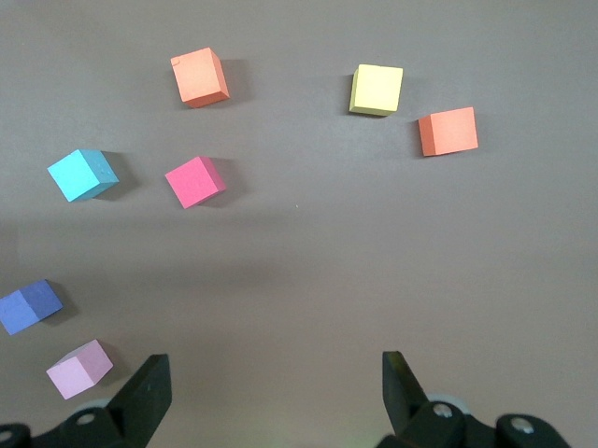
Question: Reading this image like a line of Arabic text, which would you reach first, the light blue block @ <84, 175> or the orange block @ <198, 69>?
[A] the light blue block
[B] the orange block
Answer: B

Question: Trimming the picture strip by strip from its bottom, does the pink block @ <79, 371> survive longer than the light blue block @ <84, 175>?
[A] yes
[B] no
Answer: B

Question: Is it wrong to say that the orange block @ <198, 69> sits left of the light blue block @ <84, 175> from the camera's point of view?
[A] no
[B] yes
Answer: B

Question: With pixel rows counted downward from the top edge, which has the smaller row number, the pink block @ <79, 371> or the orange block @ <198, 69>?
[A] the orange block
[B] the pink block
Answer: A

